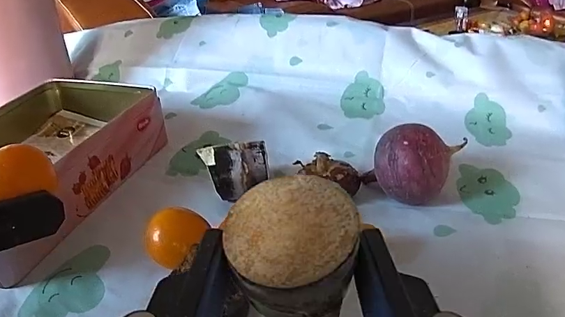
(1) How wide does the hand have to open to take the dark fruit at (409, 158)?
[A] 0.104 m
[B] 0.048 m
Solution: B
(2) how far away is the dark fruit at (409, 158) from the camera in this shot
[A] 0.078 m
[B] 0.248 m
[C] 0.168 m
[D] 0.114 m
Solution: B
